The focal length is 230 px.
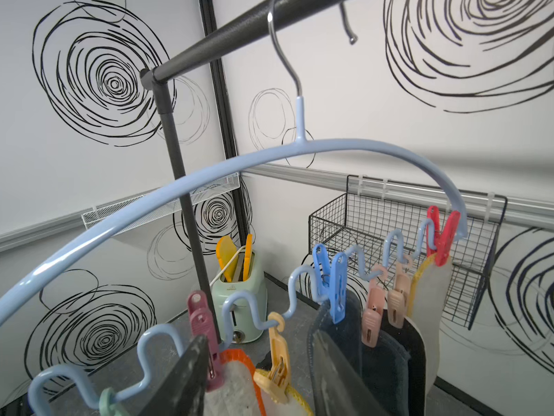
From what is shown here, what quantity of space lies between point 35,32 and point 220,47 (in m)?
0.610

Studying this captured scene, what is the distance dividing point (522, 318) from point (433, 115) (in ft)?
1.235

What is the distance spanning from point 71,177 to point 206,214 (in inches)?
15.83

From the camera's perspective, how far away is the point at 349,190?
1.808 ft

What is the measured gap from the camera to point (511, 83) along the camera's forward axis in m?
0.350

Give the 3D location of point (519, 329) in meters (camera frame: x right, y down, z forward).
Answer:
(0.443, 0.207, 0.458)

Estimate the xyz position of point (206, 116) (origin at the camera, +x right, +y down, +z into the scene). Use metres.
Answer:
(-0.243, -0.290, 0.774)

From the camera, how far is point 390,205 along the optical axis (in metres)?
0.508

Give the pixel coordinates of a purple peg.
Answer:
(200, 321)

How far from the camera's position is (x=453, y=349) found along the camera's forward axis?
1.772 feet

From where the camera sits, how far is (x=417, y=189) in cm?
45.4

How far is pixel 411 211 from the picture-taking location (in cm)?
48.3

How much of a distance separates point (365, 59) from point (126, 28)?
59.9 centimetres

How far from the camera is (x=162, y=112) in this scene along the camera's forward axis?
0.930ft

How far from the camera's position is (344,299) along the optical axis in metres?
0.184

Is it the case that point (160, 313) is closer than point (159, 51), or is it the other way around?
point (159, 51)

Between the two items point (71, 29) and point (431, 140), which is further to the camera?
point (71, 29)

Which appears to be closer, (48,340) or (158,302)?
(48,340)

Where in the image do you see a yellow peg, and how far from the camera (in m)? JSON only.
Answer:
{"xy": [277, 363], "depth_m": 0.165}

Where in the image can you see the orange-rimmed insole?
(234, 385)
